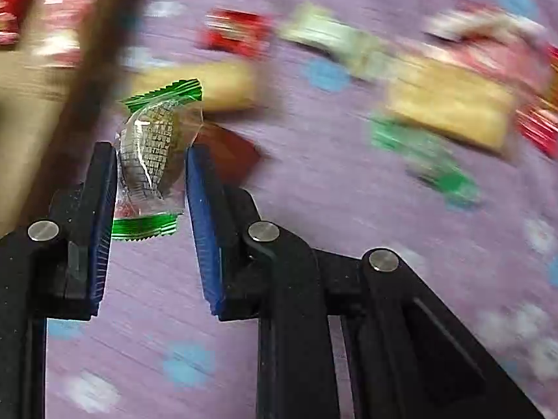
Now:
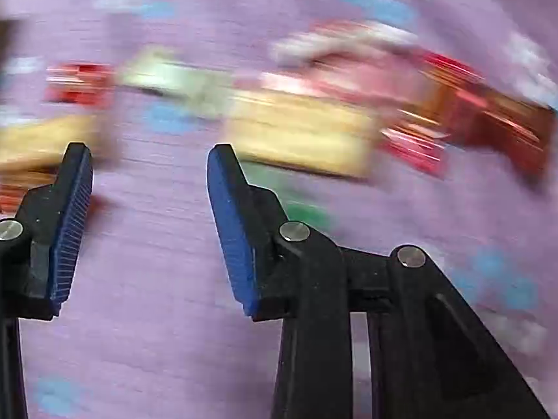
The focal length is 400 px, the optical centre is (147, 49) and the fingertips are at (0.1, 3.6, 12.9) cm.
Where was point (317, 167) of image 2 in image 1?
[461, 135]
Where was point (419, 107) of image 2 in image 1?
[546, 94]
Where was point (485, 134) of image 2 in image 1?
out of view
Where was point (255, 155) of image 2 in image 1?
[411, 117]
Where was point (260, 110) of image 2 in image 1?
[419, 76]
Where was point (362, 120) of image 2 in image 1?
[505, 96]
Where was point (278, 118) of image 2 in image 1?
[435, 85]
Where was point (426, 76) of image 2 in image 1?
[551, 67]
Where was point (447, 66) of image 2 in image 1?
out of view
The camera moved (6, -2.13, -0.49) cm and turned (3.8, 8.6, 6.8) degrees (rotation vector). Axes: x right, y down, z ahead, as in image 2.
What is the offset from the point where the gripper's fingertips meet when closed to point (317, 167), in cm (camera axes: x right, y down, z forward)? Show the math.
Match in image 1: (461, 135)
Lens distortion: too large to triangulate
Estimated depth ≈ 18.0 cm
Right of the camera ≈ 8.4 cm
Down from the camera ≈ 5.8 cm
Offset = (right, down, depth) - fingertips = (8.4, 5.8, 18.0) - (0.1, 3.6, 12.9) = (8.3, 2.2, 5.1) cm
Would closing now pinch that exact spot? no
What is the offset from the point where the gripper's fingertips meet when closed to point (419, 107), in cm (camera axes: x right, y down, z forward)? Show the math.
Match in image 1: (546, 94)
Lens distortion: too large to triangulate
Estimated depth ≈ 17.4 cm
Right of the camera ≈ 14.4 cm
Down from the camera ≈ 3.1 cm
Offset = (right, down, depth) - fingertips = (14.4, 3.1, 17.4) - (0.1, 3.6, 12.9) = (14.3, -0.5, 4.5) cm
Would closing now pinch that exact spot? no
